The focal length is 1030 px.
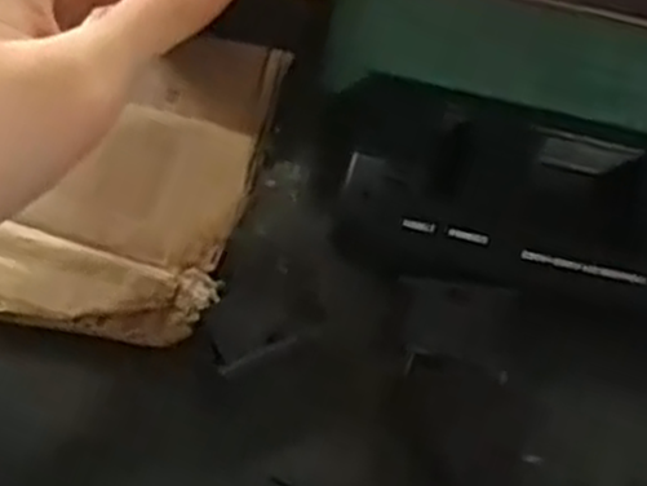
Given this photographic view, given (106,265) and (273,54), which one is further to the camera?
(273,54)

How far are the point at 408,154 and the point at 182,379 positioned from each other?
0.098 metres

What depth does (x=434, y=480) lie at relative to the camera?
0.939 feet

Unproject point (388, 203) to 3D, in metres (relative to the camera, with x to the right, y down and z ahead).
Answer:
(0.019, -0.012, 0.311)

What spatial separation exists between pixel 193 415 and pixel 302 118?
10.9 cm

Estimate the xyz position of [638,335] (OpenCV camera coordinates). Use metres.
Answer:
(0.091, 0.027, 0.304)

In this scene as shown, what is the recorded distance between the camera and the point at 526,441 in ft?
0.963

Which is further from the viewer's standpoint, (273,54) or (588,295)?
(273,54)

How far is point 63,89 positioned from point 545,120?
0.514ft

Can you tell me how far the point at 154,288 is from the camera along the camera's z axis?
302 millimetres

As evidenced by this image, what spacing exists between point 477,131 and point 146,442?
13.4cm

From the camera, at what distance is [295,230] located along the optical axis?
1.042 feet

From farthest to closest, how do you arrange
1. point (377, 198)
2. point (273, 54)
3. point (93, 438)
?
point (273, 54)
point (377, 198)
point (93, 438)

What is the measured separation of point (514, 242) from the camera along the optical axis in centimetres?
31.0

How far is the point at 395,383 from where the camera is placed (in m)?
0.296

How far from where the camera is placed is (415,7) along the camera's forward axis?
29.6 centimetres

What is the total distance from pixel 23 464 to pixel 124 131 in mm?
107

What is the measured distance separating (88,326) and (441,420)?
0.104 metres

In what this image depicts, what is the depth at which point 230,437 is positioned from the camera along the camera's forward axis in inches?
11.01

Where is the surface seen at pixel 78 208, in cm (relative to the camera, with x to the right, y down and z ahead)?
(-7.6, -1.1, 31.4)

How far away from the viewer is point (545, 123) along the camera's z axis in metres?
0.316

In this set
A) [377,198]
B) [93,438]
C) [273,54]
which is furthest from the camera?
[273,54]

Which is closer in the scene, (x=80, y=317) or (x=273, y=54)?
(x=80, y=317)
